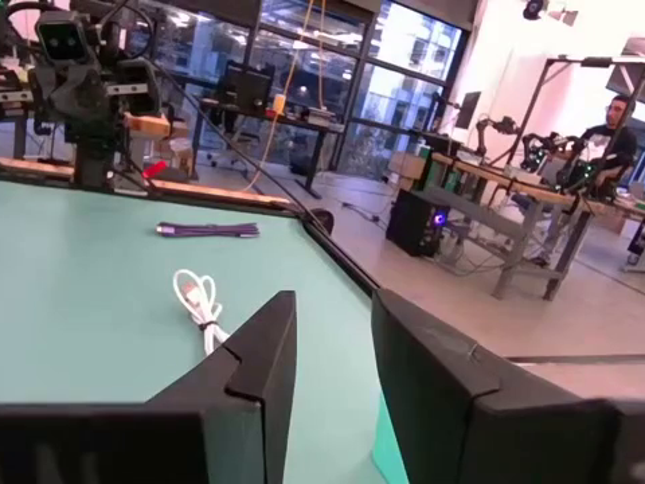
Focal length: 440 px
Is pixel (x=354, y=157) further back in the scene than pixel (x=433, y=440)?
yep
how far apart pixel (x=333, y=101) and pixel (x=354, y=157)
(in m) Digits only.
0.73
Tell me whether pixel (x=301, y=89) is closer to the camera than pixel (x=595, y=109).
nope
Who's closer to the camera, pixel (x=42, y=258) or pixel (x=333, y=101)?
pixel (x=42, y=258)
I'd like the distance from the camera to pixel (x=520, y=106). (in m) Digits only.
4.88
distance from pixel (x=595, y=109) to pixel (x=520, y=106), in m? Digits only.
0.90
